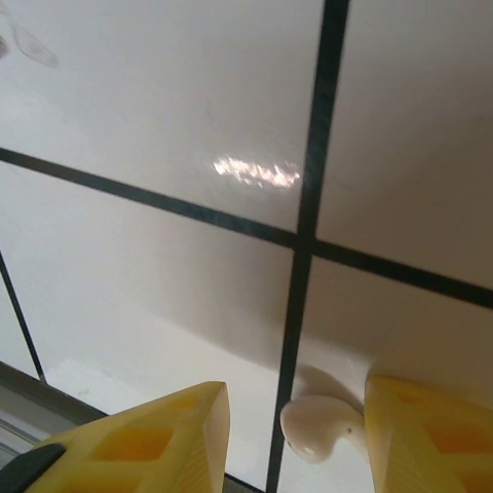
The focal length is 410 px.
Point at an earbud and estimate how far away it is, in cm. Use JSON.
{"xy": [314, 421], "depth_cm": 9.6}
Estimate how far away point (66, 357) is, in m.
0.14
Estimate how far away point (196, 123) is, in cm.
7.6
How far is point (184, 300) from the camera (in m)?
0.10
